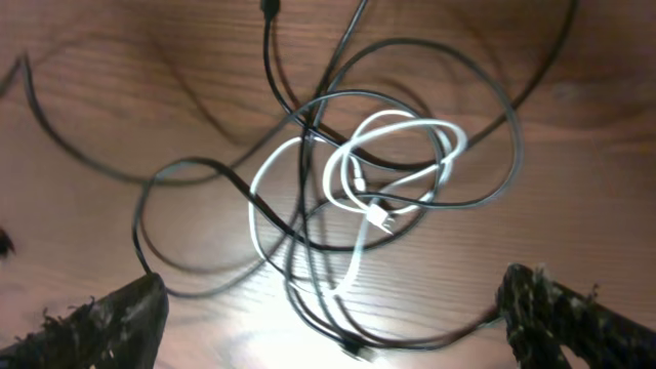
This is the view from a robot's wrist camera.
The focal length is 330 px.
<question>Compute the depth of the spot at 407,269 in camera coordinates.</question>
<answer>29.2 cm.</answer>
<question>What depth does the camera see the spot at 151,217 at?</question>
<answer>31.8 cm.</answer>
<question>What distance is there between the spot at 235,297 and the spot at 151,217?</question>
<answer>11.1 cm.</answer>
<question>From this vantage point, how far off is the spot at 141,231?</question>
<answer>32.1 cm.</answer>
<question>Report the point-to-point distance between the spot at 141,231 and the spot at 162,209.</question>
<answer>3.1 cm.</answer>
